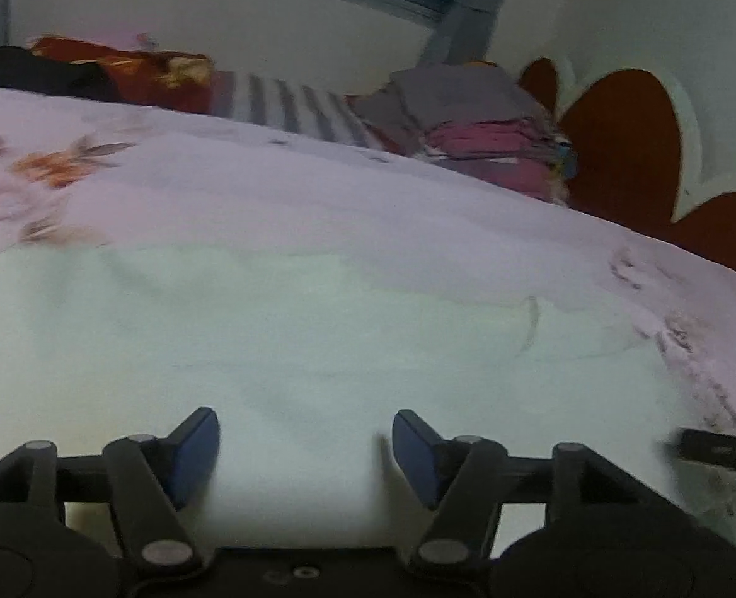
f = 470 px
does the camera sit more than 310 cm from the striped cloth located at (287,107)
Answer yes or no. No.
Estimate how far pixel (193,237) lies from the striped cloth located at (287,107) in the physical scene. (Unit: cm) 123.7
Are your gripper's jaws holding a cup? No, they're empty.
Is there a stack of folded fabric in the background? Yes, there is.
Distance from camera: which is greater, the pale mint-white small garment located at (256,321) or pixel (195,2)? pixel (195,2)
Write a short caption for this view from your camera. Pale cloth spread before a black gripper
